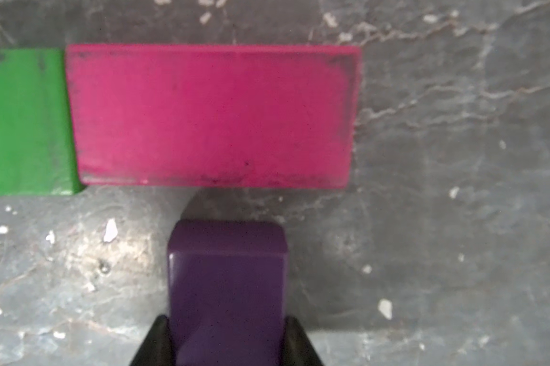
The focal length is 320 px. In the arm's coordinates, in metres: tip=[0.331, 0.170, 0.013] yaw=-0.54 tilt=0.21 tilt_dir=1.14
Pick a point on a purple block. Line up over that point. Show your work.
Purple block: pixel (226, 271)
Spot straight below the gripper: (233, 330)
Offset right in the image ≈ -0.002 m
Offset up in the image ≈ 0.027 m
Image right, in the arm's axes = (cos(yaw), sin(yaw)) = (cos(-0.54), sin(-0.54)) = (0.858, -0.514)
Image up, in the arm's axes = (-sin(yaw), cos(yaw)) = (0.514, 0.858)
Move = offset right × image right + offset up × image up = -0.002 × (0.858, -0.514) + 0.027 × (0.514, 0.858) = (0.012, 0.024) m
Goal = tip + move = (0.331, 0.170) + (0.012, 0.024) = (0.343, 0.194) m
Distance to move = √(0.012² + 0.024²) = 0.027 m
Lined up before the move (within 0.02 m)? 0.027 ≥ 0.02, so no
